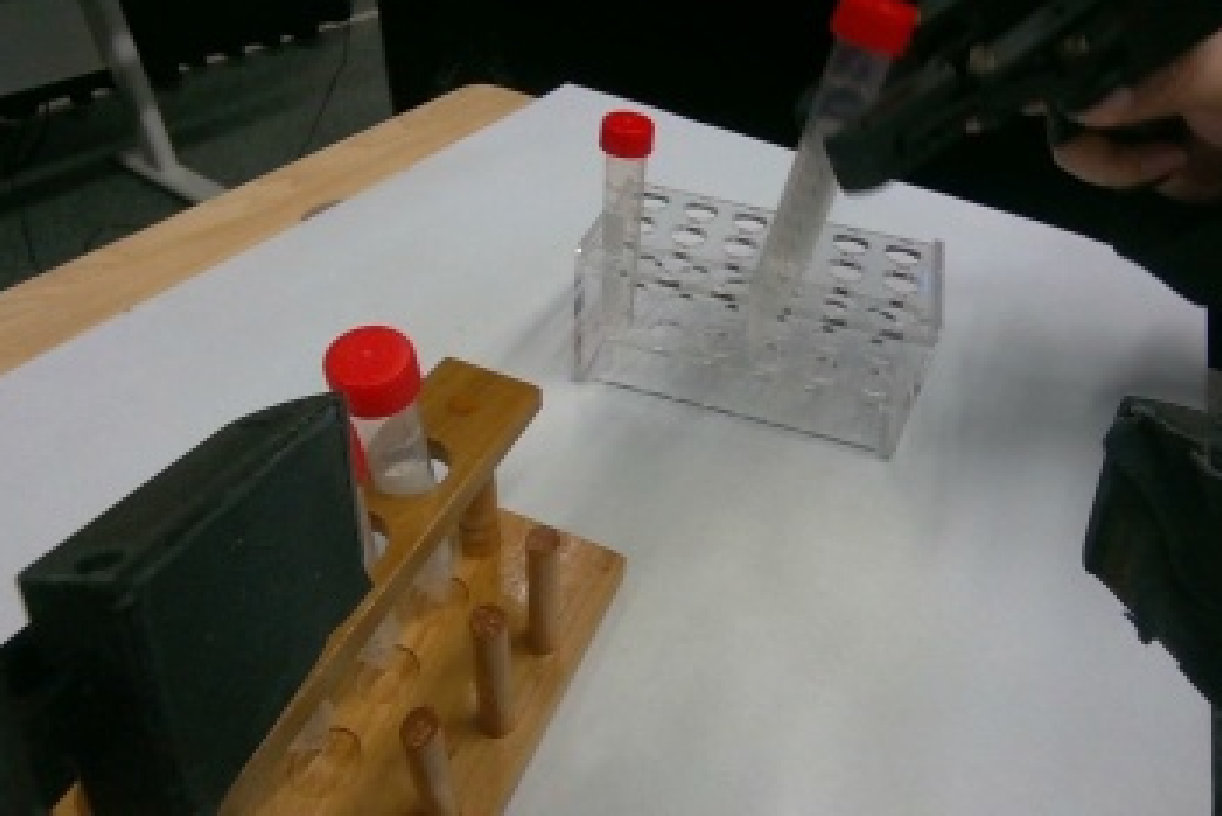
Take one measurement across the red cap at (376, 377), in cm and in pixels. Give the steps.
Actual size ≈ 2.2 cm
Edges: (353, 330), (394, 411)
Size in pixels = √((394 − 353)² + (411 − 330)²) = 91 px
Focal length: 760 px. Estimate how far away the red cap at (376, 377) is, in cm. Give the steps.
Depth = focal length × actual size / size in pixels = 760 × 2.2 / 91 = 18.4 cm
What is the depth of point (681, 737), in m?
0.248
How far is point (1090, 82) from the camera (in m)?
0.204
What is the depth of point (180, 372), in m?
0.353
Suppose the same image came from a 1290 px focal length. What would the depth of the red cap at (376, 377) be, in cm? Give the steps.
Depth = focal length × actual size / size in pixels = 1290 × 2.2 / 91 = 31.2 cm
